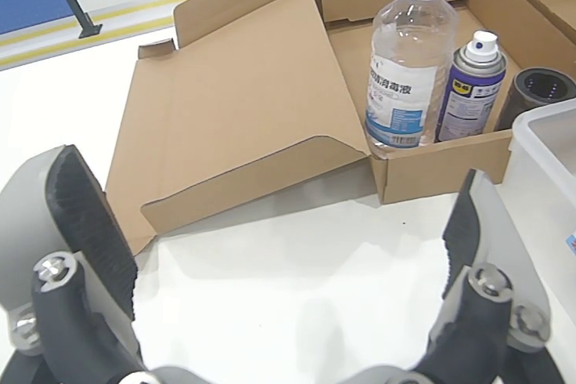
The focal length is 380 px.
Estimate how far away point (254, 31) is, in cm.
47.4
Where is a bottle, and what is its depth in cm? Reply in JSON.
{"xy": [413, 30], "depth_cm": 26.8}
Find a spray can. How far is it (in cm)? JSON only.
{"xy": [480, 64], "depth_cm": 29.4}
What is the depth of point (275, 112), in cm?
36.7
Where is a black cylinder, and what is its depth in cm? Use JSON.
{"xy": [535, 87], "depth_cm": 32.0}
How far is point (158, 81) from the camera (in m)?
0.496
